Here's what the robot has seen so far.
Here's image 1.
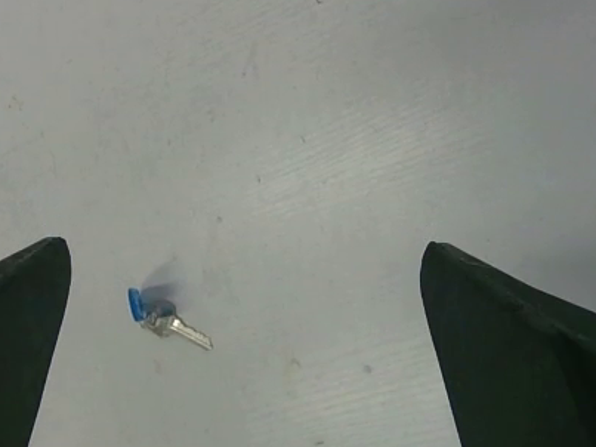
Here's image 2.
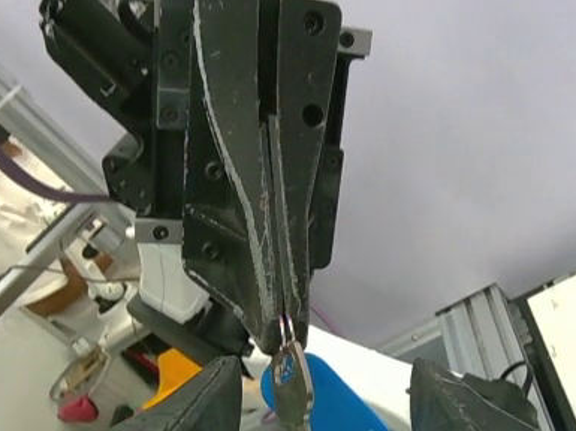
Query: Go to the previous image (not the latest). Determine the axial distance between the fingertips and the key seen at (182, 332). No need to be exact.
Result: 92 mm
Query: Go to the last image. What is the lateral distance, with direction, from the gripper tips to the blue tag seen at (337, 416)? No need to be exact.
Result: 3 mm to the right
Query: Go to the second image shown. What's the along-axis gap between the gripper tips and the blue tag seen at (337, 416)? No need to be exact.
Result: 5 mm
